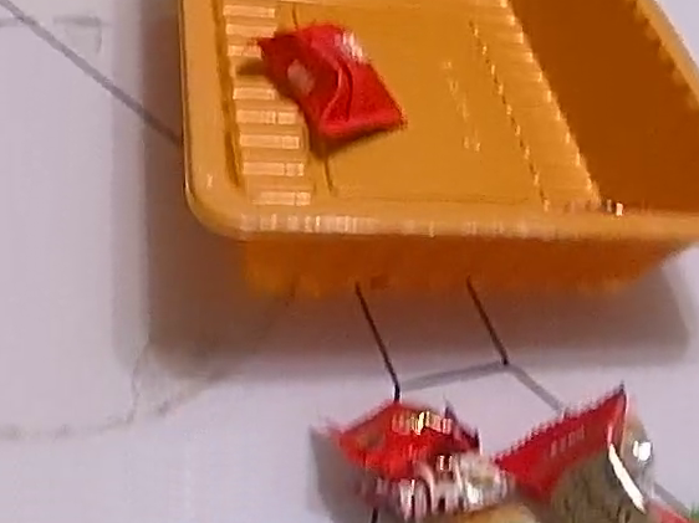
Operator: Would you advise leaving a bigger empty area for the red snack packet located at (315, 65) than for the orange tray located at (564, 149) on a desk?
Robot: no
Operator: Would cropping away the left half of this picture keep the part of the orange tray located at (564, 149) in view?
Robot: yes
Operator: If your backpack had only a little room left, which would be harder to squeeze in: the orange tray located at (564, 149) or the red snack packet located at (315, 65)?
Robot: the orange tray
